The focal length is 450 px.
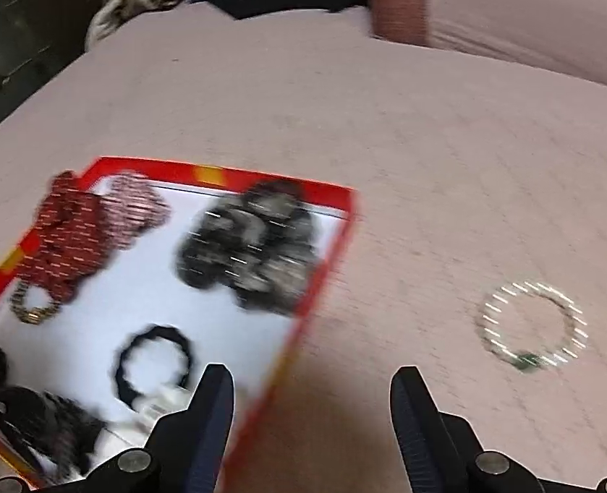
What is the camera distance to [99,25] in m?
0.788

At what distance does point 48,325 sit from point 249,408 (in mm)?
175

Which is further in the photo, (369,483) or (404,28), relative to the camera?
(404,28)

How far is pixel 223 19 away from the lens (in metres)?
0.654

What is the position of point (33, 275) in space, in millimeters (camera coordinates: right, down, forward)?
(-213, 21, 304)

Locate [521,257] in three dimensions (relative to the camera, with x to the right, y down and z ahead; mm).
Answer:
(153, 7, 287)

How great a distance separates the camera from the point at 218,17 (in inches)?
26.18

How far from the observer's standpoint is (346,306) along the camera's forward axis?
0.931 feet

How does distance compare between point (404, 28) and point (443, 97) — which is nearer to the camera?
point (443, 97)

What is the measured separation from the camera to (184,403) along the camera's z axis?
8.45 inches

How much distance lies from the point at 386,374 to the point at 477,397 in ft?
0.181

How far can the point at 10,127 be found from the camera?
1.994 feet

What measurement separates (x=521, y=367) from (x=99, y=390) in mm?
264

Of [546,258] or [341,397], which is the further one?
[546,258]

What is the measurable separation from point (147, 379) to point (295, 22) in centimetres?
55.5

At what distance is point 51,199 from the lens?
1.031ft

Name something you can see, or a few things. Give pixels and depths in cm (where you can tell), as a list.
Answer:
- pearl bracelet (535, 327)
- tray (248, 343): 26.7 cm

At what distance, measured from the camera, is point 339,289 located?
11.54 inches
